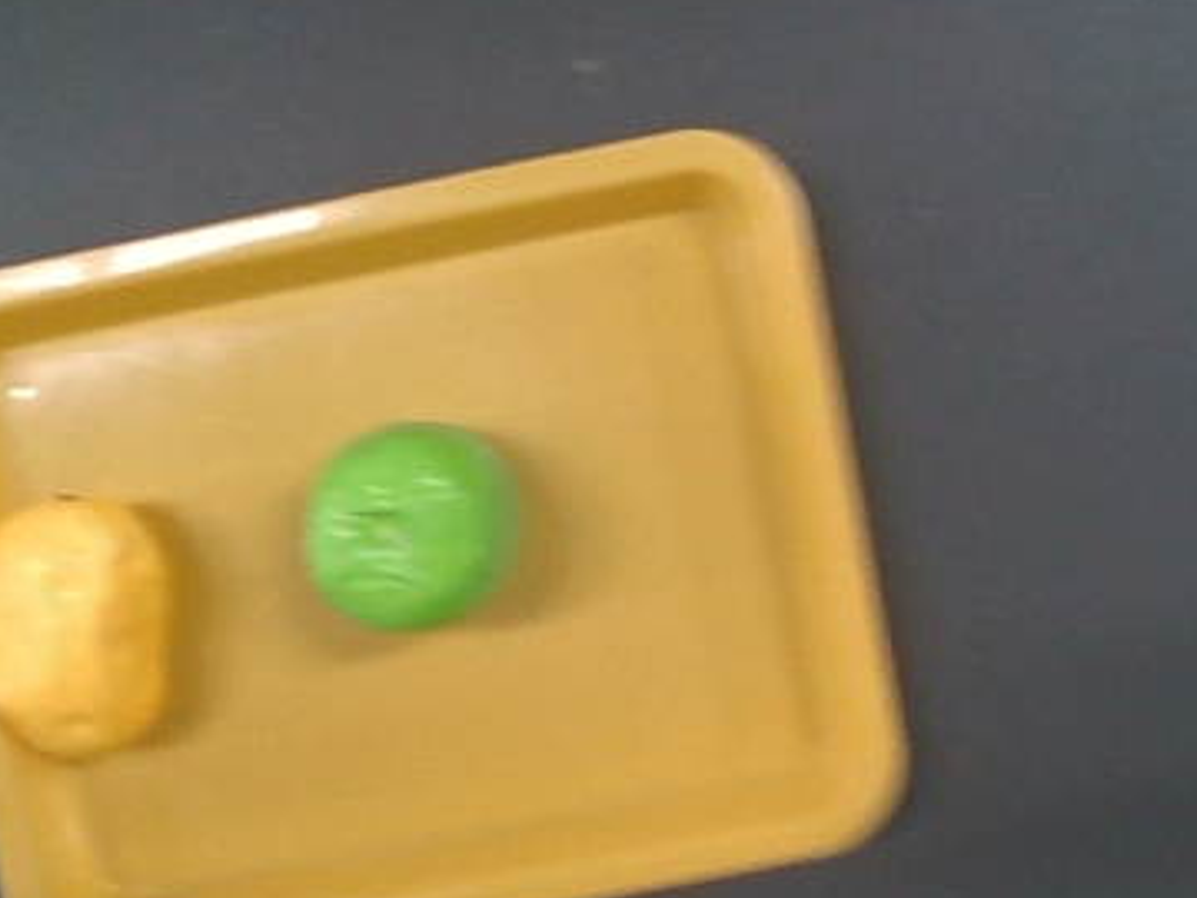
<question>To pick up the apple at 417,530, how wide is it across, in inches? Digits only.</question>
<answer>2.9</answer>
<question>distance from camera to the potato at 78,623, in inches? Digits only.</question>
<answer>16.8</answer>
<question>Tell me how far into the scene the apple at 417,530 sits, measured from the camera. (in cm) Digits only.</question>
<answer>42.9</answer>
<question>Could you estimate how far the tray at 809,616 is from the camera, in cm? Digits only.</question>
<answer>47.6</answer>
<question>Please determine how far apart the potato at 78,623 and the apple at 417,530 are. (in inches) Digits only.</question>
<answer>4.6</answer>
